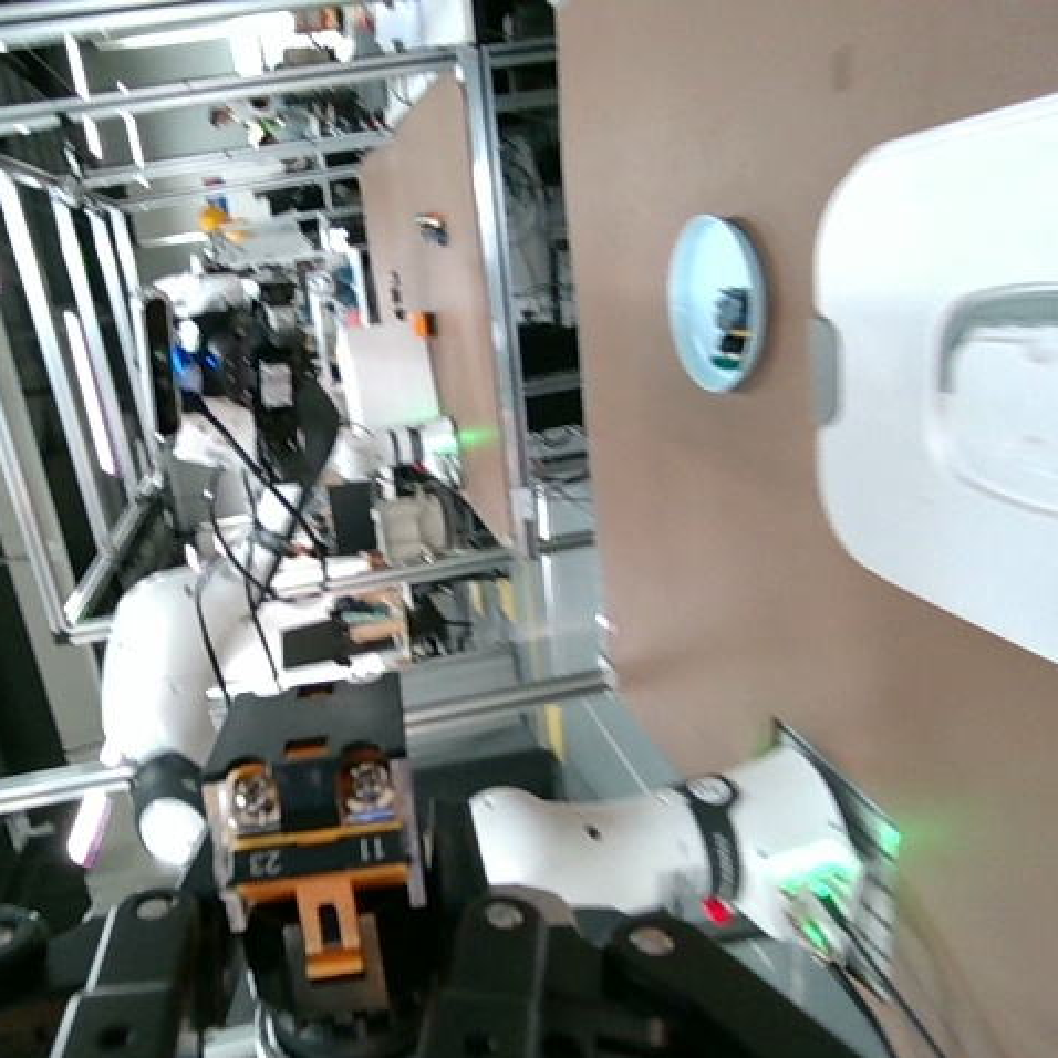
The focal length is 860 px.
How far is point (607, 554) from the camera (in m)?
1.476
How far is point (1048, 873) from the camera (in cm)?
60.6
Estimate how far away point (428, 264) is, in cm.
276.3
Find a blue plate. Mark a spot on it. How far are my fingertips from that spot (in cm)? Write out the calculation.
Where the fingertips would meet: at (351, 846), depth ≈ 16.4 cm
Blue plate: at (716, 266), depth ≈ 90.0 cm
Ahead = object depth - fingertip depth = 90.0 - 16.4 = 73.6 cm
Right of the fingertips ≈ 33.6 cm
Down from the fingertips ≈ -34.3 cm
Straight-line distance = √(ahead² + right² + down²) = √(73.6² + 33.6² + (-34.3)²) = 87.9 cm
